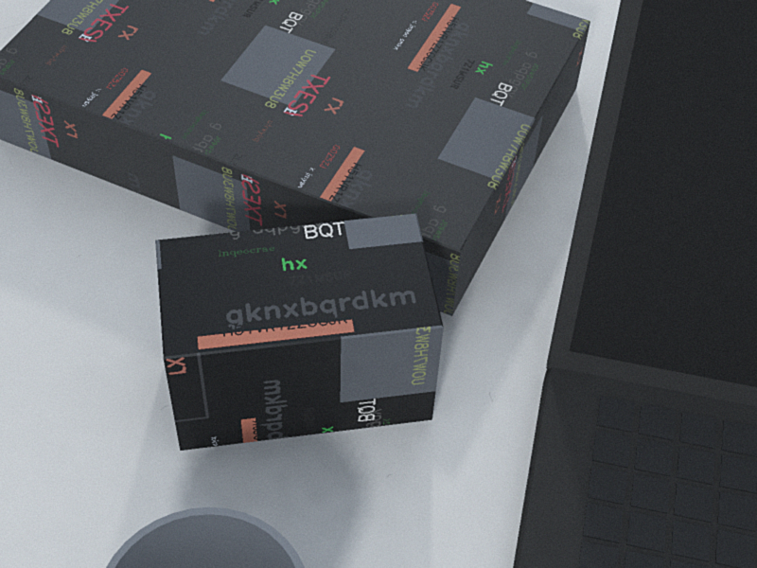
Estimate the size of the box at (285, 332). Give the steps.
Physical size: about 11.7 cm
Edge pixels: (163, 345), (440, 316)
Size in the image = sqrt((440 - 163)^2 + (345 - 316)^2) = 279 px
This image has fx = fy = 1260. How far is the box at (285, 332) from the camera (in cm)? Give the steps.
Depth = focal length * physical size / size in the image = 1260 * 11.7 / 279 = 52.8 cm
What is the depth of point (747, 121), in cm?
54.5
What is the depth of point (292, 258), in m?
0.553
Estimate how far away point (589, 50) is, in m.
0.755
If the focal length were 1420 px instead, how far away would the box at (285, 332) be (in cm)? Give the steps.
Depth = focal length * physical size / size in the image = 1420 * 11.7 / 279 = 59.5 cm
